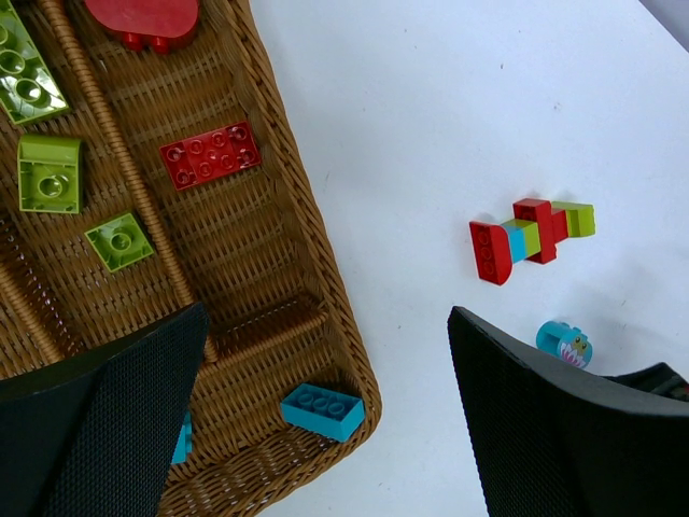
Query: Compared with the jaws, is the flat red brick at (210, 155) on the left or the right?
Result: left
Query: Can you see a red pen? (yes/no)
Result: No
